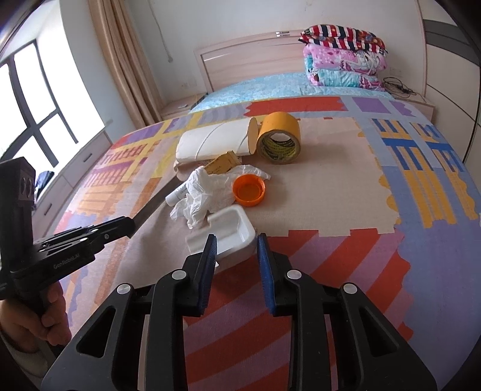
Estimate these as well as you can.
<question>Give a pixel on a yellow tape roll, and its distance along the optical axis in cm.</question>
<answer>[280, 138], 23.2 cm</answer>
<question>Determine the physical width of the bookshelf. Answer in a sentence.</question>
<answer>This photo doesn't show any bookshelf.</answer>
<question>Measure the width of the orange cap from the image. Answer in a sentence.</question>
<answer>I'd say 3.1 cm.</answer>
